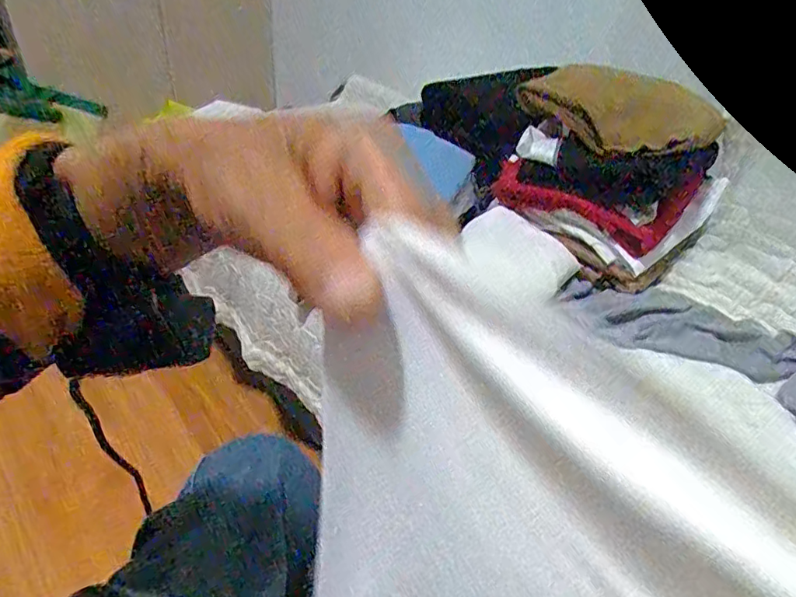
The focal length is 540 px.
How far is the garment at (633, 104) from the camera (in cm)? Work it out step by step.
Endpoints: (518, 88), (720, 135)
Actual size ≈ 25.9 cm
Apparent size = √((720 - 518)² + (135 - 88)²) = 207 px
Depth = focal length × actual size / apparent size = 540 × 25.9 / 207 = 67.6 cm
